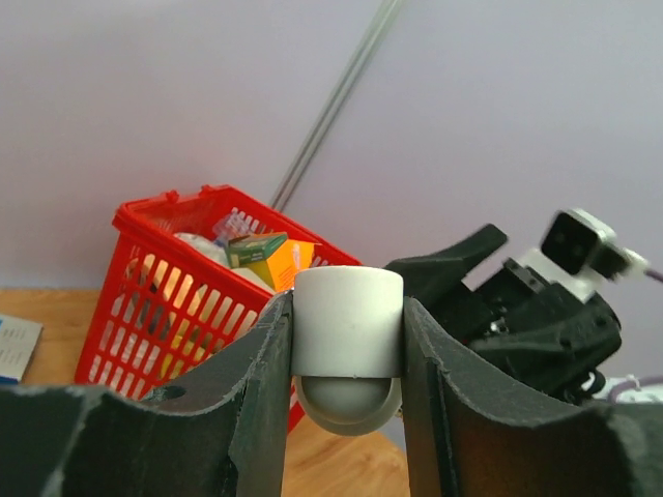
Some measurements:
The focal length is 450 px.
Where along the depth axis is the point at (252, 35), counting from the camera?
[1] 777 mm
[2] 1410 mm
1
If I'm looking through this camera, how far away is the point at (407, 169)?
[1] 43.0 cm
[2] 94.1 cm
2
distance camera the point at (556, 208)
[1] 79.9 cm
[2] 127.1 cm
1
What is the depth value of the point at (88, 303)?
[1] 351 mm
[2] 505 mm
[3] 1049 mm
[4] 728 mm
4
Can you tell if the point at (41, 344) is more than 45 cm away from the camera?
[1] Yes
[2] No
1
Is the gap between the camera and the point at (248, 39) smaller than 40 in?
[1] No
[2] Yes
2
